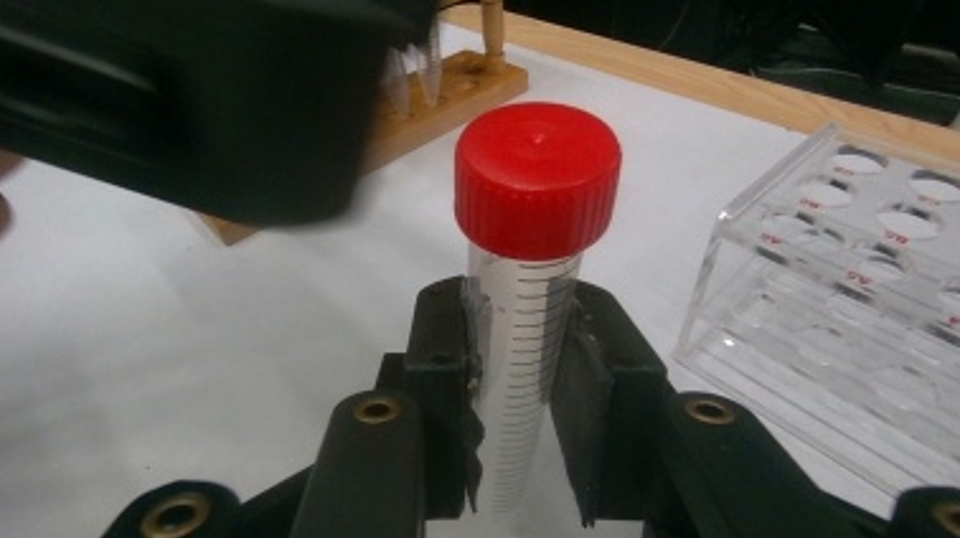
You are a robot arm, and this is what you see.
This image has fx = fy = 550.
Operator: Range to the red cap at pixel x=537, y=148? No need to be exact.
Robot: roughly 2 inches
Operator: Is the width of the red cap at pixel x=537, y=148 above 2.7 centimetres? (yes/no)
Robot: no
